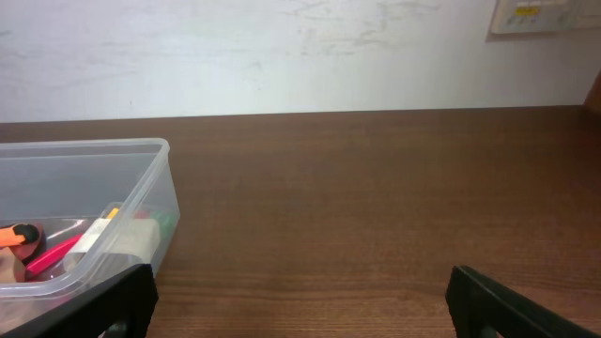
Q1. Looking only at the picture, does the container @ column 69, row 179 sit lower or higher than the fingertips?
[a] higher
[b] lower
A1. a

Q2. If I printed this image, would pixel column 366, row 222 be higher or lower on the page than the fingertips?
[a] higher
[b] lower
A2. a

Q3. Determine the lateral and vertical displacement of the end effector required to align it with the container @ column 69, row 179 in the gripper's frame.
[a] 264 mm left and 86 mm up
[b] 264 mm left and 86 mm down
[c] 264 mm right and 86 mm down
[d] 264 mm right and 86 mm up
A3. b

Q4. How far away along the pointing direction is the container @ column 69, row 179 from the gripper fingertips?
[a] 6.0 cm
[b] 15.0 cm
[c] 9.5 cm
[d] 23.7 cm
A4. d

